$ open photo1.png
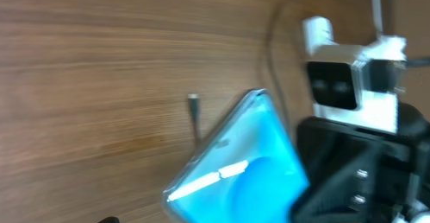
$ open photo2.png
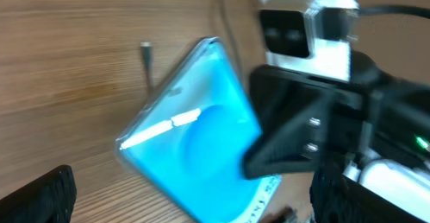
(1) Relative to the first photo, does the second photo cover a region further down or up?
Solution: Down.
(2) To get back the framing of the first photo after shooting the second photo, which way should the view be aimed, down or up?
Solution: Up.
